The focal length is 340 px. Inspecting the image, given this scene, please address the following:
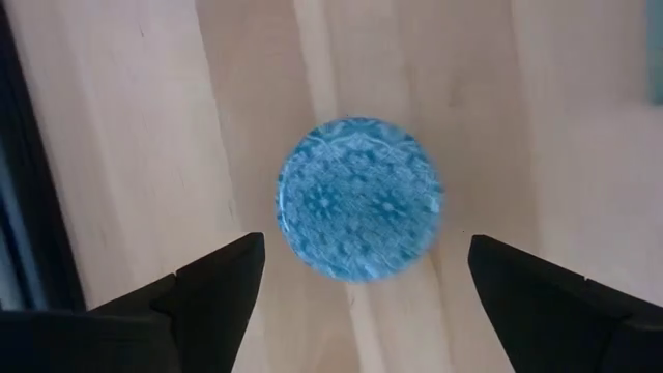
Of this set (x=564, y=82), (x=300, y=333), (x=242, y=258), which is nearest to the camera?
(x=242, y=258)

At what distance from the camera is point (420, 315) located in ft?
0.53

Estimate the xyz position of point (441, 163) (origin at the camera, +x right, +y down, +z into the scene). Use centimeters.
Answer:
(4.9, -1.2, 15.4)

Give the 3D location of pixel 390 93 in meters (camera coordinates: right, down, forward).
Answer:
(0.025, -0.044, 0.153)

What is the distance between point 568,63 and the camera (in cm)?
14.4

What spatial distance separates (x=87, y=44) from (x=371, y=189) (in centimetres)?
16.1

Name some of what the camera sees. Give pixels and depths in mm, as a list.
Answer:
- cup (358,197): 120 mm

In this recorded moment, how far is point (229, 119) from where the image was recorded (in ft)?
0.53

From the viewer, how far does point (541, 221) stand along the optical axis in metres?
0.15

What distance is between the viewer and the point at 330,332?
0.17 m

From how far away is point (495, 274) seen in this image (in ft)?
0.30

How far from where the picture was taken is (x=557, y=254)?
0.499ft

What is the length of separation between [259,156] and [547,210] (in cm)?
13.6

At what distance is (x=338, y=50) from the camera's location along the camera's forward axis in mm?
153

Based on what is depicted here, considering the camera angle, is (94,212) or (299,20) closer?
(299,20)

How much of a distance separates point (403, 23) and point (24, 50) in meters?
0.19

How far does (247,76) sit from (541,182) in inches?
5.68

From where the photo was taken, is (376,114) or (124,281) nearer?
(376,114)
